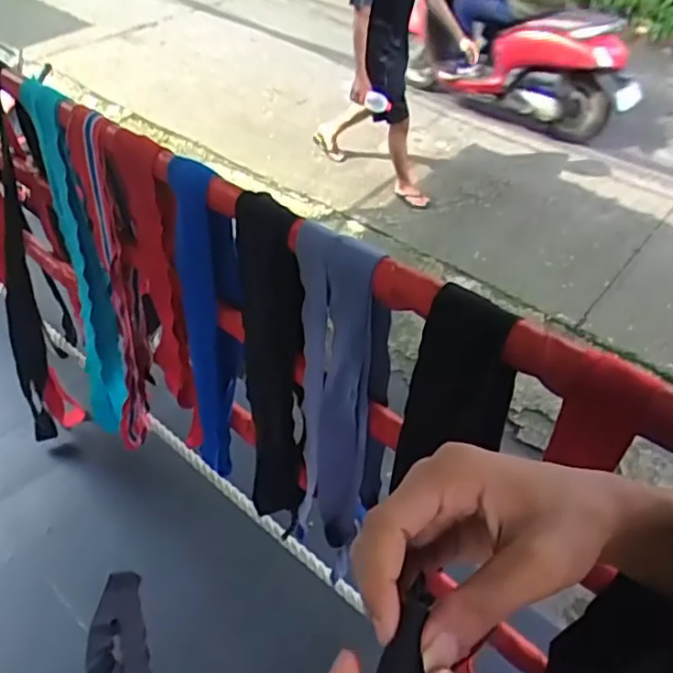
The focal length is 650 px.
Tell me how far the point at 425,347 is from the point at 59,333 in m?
1.618

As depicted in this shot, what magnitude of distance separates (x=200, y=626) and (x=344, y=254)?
3.589ft

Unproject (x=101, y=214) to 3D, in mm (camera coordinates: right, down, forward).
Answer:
(-384, -199, 1060)

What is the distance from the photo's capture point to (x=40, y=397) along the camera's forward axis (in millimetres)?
1732

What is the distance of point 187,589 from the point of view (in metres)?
1.481

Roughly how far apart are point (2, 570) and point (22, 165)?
912 millimetres

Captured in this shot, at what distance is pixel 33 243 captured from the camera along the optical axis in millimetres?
1530

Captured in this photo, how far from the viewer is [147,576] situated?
1517 millimetres

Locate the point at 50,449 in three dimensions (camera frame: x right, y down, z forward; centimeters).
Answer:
(-78.9, 31.1, 179.6)

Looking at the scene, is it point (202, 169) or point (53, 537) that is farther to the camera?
point (53, 537)

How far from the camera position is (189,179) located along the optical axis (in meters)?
0.832

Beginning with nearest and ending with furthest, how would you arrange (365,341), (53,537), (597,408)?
(597,408) < (365,341) < (53,537)

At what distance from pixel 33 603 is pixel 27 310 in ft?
2.236

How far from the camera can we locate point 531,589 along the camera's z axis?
0.249 meters

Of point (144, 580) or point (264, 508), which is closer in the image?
point (264, 508)

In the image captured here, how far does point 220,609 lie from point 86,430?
2.288 feet

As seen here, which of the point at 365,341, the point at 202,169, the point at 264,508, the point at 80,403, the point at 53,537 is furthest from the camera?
the point at 80,403

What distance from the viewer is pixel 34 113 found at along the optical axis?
103.2cm

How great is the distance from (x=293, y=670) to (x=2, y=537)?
808 millimetres

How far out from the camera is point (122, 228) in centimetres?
105.0

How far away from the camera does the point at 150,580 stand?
1.511 metres

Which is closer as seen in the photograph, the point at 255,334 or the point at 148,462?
the point at 255,334

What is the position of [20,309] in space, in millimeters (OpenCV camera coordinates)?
(-776, -68, 1596)
